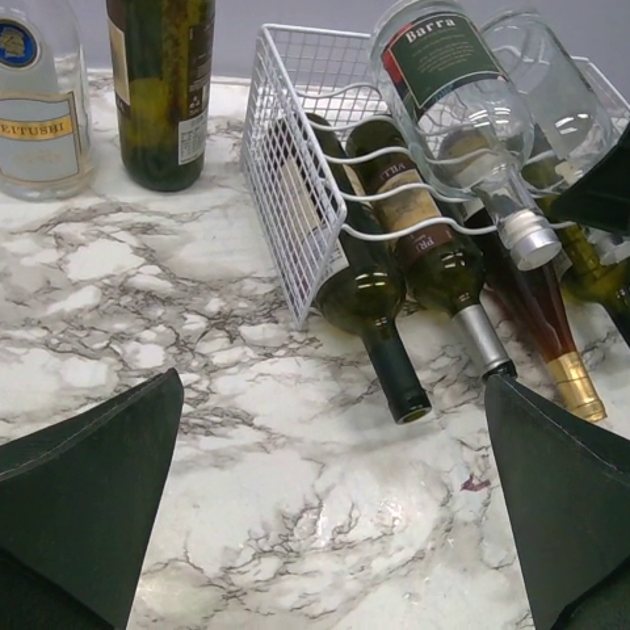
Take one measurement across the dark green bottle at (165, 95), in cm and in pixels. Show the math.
True span ≈ 7.1 cm
Opposite edges: (116, 95), (208, 95)
Span in pixels = 208 - 116 = 92 px
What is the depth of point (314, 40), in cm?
42.4
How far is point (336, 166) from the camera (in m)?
0.437
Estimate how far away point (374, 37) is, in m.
0.424
